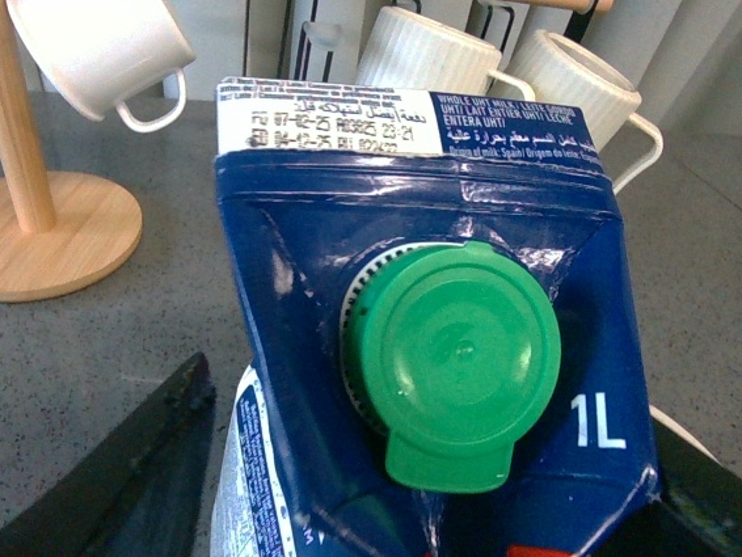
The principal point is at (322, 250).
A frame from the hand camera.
How far is the small plain white cup from the closed-fingertip point along each camera axis (x forward, y right, z up)? Report x, y, z in cm, measured from the fingertips. Answer: (14.5, -11.4, 12.6)
Tell me where the wooden mug tree is, measured from the fingertips: x, y, z in cm, camera axes x forward, y right, z up. Answer: (20.2, -18.9, 6.3)
